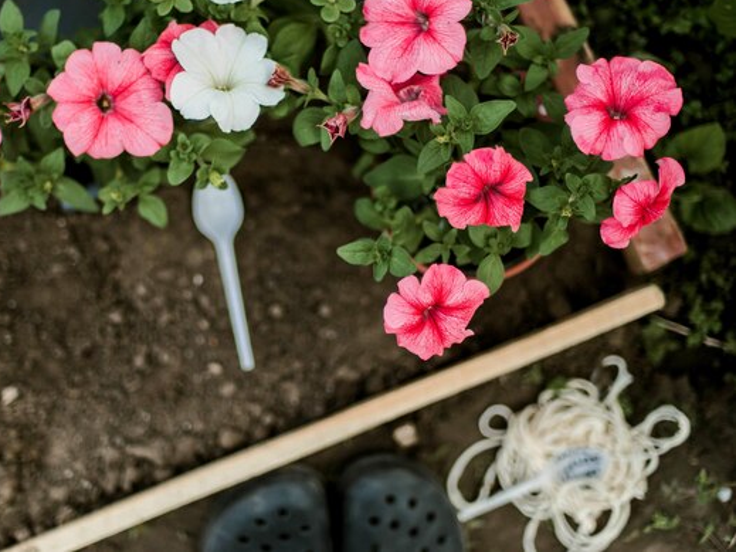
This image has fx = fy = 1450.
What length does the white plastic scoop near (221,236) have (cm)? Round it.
About 15 centimeters.
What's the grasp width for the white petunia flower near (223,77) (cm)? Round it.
Around 7 centimeters across.
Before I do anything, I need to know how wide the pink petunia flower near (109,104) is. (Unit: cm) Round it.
Best guess: 8 centimeters.
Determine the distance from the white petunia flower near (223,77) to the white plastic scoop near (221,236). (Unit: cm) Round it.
Around 25 centimeters, point to point.
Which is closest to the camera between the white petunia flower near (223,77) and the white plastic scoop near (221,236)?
That's the white petunia flower.
